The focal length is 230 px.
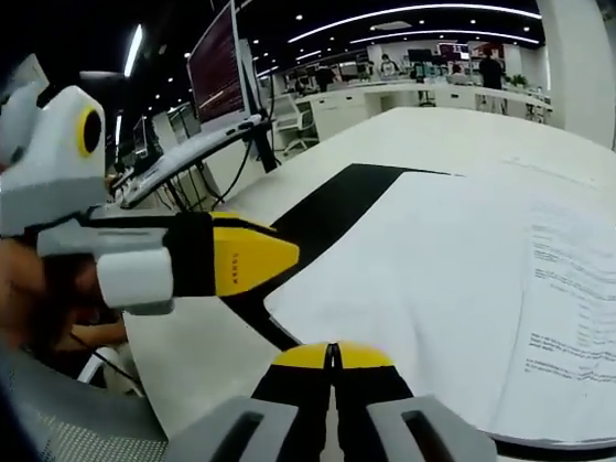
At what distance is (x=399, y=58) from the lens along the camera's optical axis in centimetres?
433.9

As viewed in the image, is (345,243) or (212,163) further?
(212,163)

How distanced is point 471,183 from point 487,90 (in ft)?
8.215

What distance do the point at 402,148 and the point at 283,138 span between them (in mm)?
3095

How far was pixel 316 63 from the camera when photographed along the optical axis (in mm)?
4676

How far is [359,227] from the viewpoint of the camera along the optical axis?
0.820ft

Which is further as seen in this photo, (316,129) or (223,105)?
(316,129)

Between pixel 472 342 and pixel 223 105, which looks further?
pixel 223 105

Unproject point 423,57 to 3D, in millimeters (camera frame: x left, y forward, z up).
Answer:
(-2569, 3834, 4147)

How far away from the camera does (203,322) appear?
0.203m

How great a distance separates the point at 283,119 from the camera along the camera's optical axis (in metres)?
3.010

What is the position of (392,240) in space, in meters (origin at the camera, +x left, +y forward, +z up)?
(-0.082, 0.214, -0.009)

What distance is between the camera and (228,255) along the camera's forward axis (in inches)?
3.79

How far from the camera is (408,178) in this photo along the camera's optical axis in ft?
1.028

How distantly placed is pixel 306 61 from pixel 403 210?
6.042m

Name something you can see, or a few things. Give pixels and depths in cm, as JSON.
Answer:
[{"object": "blank page", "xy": [430, 250], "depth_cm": 18.7}]

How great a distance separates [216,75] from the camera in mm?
376

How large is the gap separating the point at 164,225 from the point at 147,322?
19.6 centimetres
